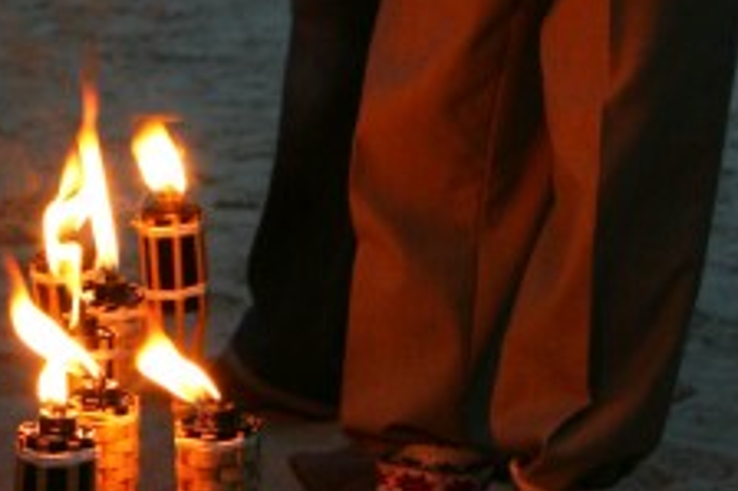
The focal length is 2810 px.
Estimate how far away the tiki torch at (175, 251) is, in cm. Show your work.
Opposite edges: (161, 118), (179, 344)
Physical size ~ 27.1 cm
Apparent size = sqrt((179 - 161)**2 + (344 - 118)**2) = 227 px
Distance from the camera = focal length * physical size / apparent size = 2810 * 27.1 / 227 = 335.5 cm
